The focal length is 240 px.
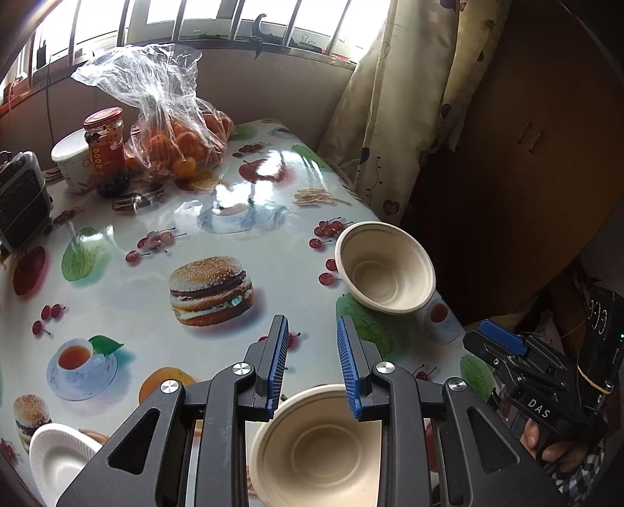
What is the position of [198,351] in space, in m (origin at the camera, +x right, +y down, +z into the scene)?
(-0.108, 0.087, 0.204)

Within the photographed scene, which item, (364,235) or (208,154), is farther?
(208,154)

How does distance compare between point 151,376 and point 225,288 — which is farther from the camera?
point 225,288

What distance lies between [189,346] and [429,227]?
948 mm

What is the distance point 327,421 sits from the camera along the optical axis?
0.181 metres

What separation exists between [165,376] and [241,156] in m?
0.396

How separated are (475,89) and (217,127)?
0.913 meters

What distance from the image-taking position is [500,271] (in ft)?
2.299

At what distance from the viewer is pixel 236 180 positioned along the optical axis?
373mm

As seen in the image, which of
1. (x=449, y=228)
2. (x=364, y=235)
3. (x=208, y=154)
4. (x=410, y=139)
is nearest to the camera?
(x=364, y=235)

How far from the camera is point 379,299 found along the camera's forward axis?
0.296 m

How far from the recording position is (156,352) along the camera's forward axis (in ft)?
0.613

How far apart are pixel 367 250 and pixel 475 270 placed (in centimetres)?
74.4

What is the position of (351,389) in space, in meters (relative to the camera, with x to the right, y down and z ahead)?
(0.014, 0.045, 0.076)

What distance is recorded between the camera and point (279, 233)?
0.326m

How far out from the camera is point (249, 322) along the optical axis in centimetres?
23.9

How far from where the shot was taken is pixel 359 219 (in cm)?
37.7

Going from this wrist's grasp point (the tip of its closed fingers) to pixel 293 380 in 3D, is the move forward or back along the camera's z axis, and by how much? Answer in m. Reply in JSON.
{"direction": "forward", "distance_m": 0.085}

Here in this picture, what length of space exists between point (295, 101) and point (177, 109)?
385 millimetres

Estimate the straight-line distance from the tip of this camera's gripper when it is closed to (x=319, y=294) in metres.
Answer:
0.154

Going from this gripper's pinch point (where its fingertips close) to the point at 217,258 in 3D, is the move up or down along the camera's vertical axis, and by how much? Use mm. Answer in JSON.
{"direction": "up", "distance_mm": 39}

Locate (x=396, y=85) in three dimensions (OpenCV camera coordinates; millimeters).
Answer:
(186, -383, 391)

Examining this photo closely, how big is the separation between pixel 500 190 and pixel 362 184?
57.3cm

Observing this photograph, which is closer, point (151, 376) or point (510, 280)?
point (151, 376)

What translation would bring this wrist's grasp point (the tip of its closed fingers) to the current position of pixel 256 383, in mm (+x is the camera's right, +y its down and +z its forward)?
(-19, 7, -56)

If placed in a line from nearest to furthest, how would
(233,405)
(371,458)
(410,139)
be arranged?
(233,405) → (371,458) → (410,139)

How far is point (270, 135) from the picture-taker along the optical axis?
48.1 cm
